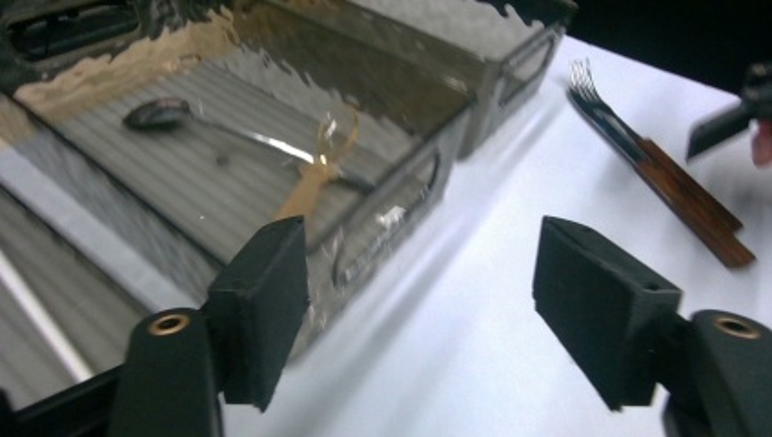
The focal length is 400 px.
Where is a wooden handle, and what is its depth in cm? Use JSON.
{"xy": [703, 213], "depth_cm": 27.0}
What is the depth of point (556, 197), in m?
0.278
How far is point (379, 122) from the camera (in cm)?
26.4
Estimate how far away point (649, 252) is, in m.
0.256
